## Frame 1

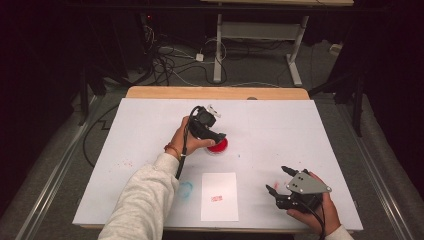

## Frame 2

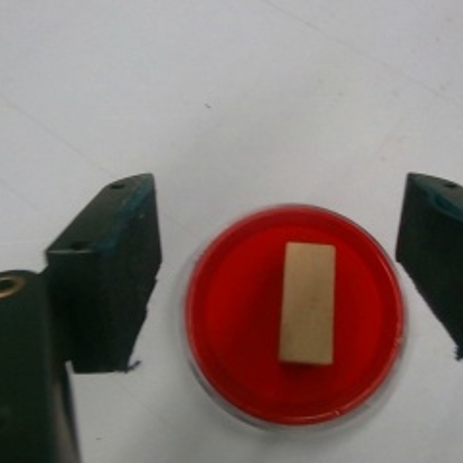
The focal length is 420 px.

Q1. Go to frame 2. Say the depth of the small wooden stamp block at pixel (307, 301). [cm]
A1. Approximately 12.3 cm.

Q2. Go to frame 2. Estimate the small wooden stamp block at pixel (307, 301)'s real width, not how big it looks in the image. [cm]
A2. Roughly 1.5 cm.

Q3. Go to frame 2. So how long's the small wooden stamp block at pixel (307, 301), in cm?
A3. My estimate is 3.5 cm.

